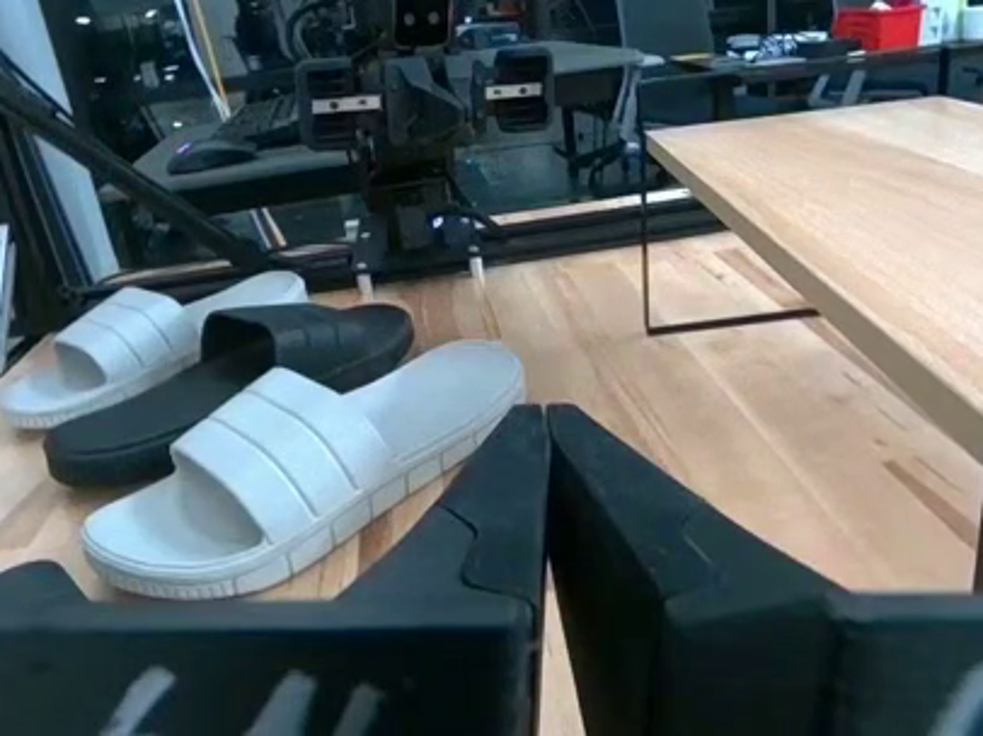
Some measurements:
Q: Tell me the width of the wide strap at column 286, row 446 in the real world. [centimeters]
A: roughly 7.0 centimeters
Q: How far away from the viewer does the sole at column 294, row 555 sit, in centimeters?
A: Depth: 36.2 centimeters.
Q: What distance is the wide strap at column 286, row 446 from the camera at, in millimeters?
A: Its depth is about 376 millimeters.
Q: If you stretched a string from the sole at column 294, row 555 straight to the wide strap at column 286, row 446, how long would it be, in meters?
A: They're about 0.050 meters apart.
